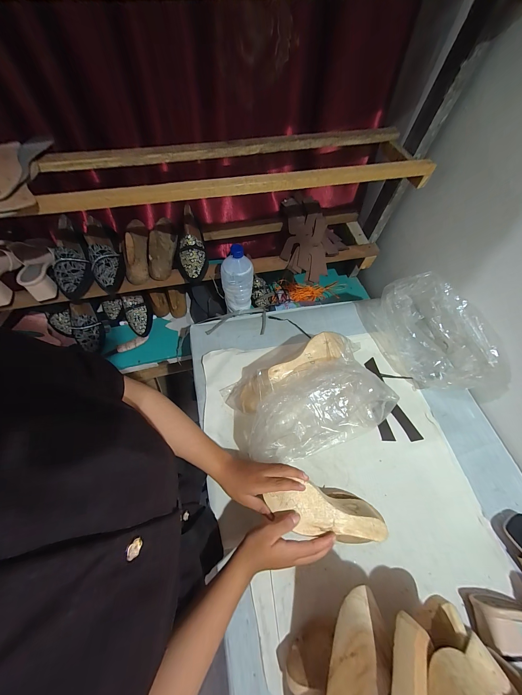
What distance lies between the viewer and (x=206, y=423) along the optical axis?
1.796 feet

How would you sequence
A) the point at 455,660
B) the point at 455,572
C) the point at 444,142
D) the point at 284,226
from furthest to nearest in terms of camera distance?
1. the point at 284,226
2. the point at 444,142
3. the point at 455,572
4. the point at 455,660

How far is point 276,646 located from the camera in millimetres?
401

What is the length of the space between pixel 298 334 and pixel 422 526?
49.3cm

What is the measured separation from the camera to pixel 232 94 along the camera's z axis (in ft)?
2.332

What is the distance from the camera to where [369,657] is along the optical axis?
11.86 inches

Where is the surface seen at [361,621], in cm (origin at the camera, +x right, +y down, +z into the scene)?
(12.9, 35.5, 31.6)

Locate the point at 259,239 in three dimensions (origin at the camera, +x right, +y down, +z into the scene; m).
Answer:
(-0.005, -0.405, 0.913)

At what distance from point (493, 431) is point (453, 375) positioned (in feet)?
0.574

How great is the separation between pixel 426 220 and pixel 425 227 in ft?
0.060

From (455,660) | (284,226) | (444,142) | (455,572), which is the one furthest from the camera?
(284,226)

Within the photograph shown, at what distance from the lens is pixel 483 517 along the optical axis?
507 millimetres

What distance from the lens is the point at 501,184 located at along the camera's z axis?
0.512 meters

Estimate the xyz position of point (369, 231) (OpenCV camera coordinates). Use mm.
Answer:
(365, -390, 824)

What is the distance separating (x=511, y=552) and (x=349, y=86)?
1.028 metres

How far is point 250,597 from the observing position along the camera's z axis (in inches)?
16.66

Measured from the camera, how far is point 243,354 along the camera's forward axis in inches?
25.17

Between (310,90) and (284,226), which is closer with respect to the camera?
(310,90)

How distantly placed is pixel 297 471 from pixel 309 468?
0.126m

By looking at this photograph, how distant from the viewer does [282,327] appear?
694 mm

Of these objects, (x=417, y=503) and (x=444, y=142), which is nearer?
(x=417, y=503)

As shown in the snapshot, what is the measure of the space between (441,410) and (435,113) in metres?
0.671
